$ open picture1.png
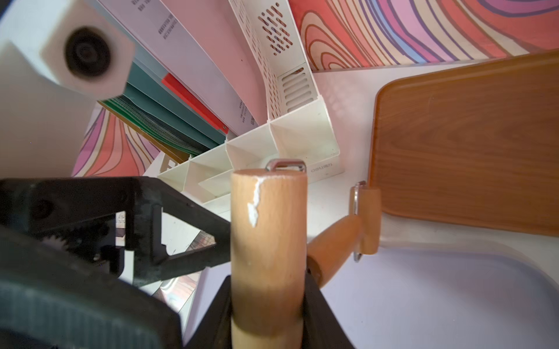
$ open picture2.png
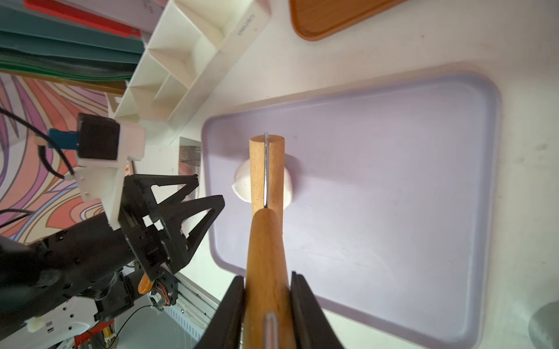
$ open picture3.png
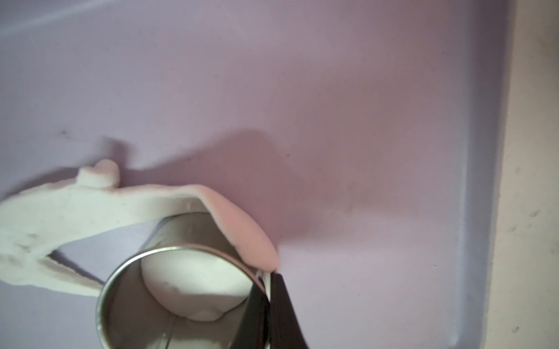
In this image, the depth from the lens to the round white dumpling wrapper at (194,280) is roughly 4.0 inches.
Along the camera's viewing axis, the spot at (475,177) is 4.4 inches out.
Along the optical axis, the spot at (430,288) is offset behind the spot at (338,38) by 1.9 inches.
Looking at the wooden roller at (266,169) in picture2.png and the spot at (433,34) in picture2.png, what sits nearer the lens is the wooden roller at (266,169) in picture2.png.
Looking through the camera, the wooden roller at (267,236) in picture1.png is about 2.9 inches away.
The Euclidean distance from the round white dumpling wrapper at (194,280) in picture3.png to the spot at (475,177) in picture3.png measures 6.5 inches.
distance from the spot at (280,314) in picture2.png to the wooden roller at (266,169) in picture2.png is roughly 4.1 inches
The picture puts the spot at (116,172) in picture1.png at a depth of 23.5 inches.
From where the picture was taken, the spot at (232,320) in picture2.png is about 2.6 inches away.
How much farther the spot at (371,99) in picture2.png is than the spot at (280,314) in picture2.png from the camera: 6.1 inches.
